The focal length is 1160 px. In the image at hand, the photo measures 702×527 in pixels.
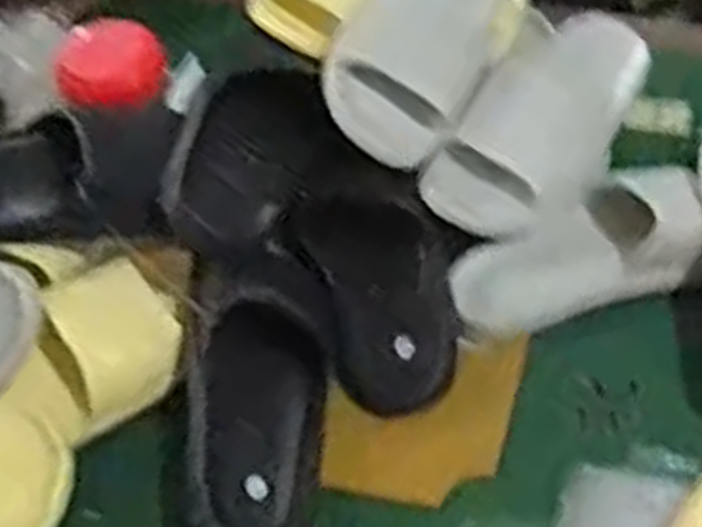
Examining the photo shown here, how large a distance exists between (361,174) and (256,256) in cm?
10.4

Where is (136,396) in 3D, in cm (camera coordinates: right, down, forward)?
(-14.4, 9.2, 82.8)

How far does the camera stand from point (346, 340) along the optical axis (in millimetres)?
847

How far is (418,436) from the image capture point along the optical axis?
32.29 inches

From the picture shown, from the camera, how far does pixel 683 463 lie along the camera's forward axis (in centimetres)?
74.8

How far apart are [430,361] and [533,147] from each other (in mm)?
197

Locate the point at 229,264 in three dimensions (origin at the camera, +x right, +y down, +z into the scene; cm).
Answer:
(-8.3, 0.1, 84.7)

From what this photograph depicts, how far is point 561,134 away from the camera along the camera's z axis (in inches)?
36.13

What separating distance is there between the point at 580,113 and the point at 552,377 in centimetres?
22.5

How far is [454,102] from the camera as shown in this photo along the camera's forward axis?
898 millimetres

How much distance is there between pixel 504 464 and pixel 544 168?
0.806ft

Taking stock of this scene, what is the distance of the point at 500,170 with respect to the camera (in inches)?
35.63

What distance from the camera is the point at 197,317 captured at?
84.0 centimetres

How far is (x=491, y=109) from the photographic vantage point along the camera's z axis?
0.903 meters

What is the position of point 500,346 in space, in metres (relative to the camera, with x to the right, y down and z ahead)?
(0.113, 0.062, 0.850)

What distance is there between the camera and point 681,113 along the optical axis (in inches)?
39.70
